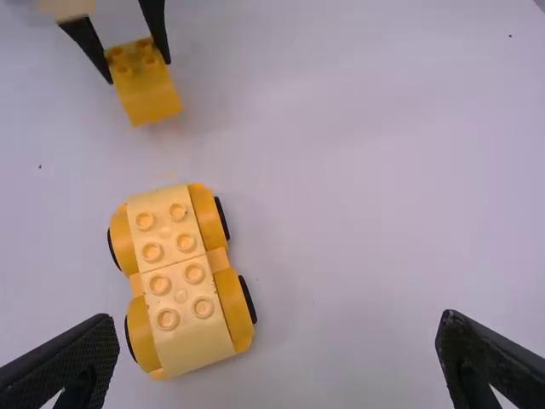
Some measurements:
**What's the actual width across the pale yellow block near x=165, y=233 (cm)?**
3.1 cm

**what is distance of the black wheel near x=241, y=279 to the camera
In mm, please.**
171 mm

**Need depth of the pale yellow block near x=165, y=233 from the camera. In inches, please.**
6.3 in

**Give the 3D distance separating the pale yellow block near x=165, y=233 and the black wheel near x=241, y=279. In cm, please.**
4.4 cm

